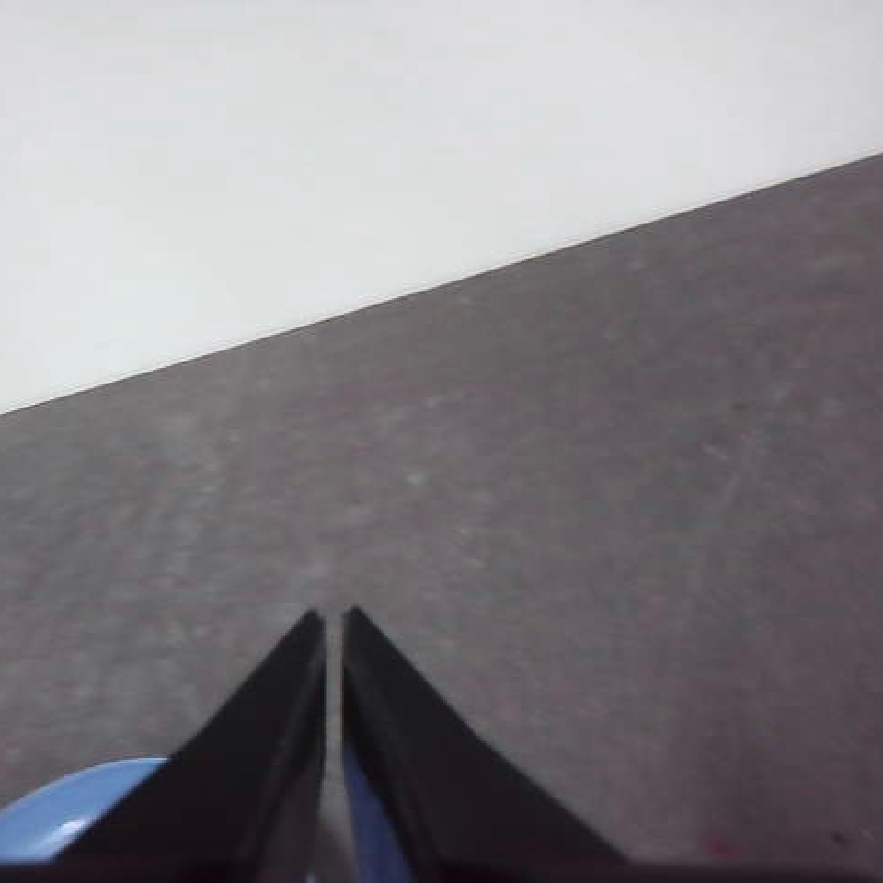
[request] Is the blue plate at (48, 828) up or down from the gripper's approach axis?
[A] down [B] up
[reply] [A]
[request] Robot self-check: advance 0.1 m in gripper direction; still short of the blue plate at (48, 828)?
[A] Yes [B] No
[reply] [A]
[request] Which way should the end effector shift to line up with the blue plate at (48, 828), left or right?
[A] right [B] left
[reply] [B]
